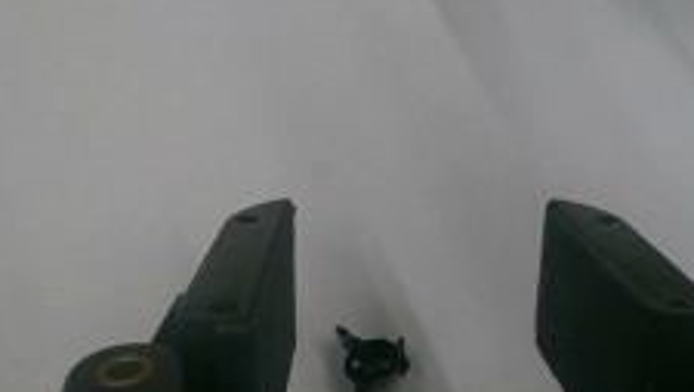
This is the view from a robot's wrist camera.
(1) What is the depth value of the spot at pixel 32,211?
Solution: About 0.143 metres
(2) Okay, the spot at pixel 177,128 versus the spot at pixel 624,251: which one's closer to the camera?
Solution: The spot at pixel 624,251
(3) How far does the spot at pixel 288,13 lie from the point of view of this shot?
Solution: About 0.166 metres
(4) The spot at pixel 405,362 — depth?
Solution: About 0.132 metres
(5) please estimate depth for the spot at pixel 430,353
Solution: About 0.136 metres
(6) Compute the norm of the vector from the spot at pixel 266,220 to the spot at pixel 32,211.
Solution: About 0.074 metres
